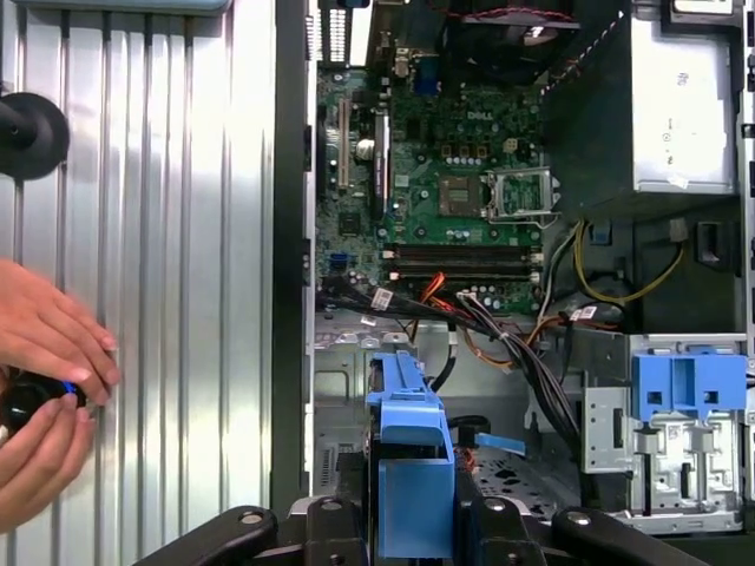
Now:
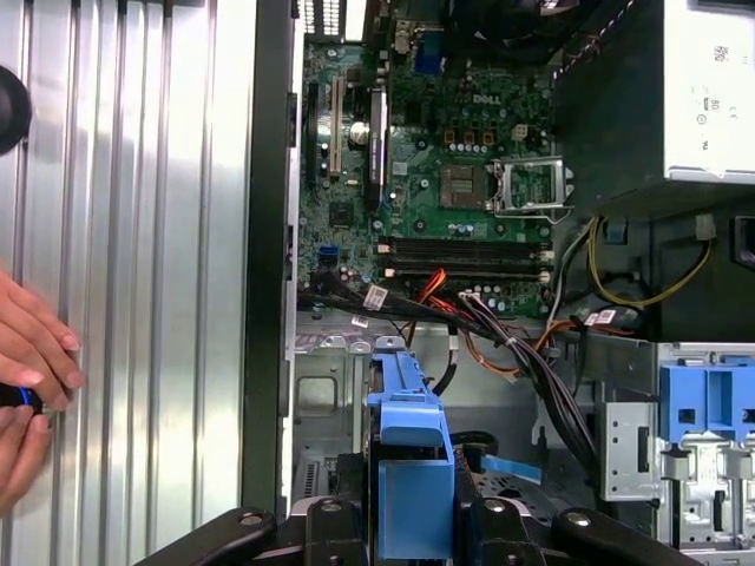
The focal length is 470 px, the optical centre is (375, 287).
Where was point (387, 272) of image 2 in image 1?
[392, 276]
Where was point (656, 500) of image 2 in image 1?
[630, 472]
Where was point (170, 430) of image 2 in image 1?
[198, 421]
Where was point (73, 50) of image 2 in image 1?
[105, 79]
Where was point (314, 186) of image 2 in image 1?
[324, 199]
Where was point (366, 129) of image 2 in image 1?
[370, 145]
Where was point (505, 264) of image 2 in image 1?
[499, 266]
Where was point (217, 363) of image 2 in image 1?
[239, 361]
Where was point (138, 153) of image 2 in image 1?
[165, 172]
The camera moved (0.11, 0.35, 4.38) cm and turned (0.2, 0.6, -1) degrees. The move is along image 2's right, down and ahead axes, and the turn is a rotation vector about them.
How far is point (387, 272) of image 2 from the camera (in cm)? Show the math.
In image 1: (392, 276)
Lens distortion: small
Without the rotation = (392, 276) rotated by (-0.2, -0.6, 1) degrees = (387, 278)
Disparity in y = 278 - 272 = 6 px, too small to triangulate
Depth by eye ≈ 39.6 cm
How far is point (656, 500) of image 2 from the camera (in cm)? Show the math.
In image 1: (630, 472)
Lens distortion: small
Without the rotation = (630, 472) rotated by (-0.2, -0.6, 1) degrees = (621, 477)
Disparity in x = 621 - 656 = -35 px
Pixels from centre = 621 - 375 = 246 px
Depth = (focal length * move right - pixels from centre * move ahead) / disparity = (470 * 0.11 - 246 * 4.38) / (-35) = (51.7 - 1077.48) / (-35) = -1025.78 / (-35) = 29.3 cm
